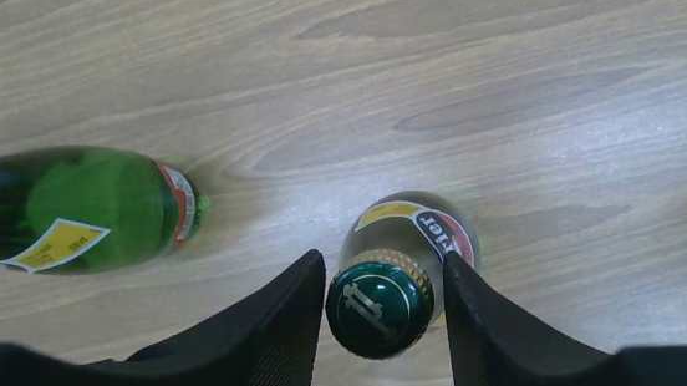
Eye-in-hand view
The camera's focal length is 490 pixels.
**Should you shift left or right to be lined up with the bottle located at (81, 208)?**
left

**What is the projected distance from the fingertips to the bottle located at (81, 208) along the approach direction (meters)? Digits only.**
0.055

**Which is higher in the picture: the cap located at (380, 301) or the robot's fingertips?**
the robot's fingertips

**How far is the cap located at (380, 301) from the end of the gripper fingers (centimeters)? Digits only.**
2.8

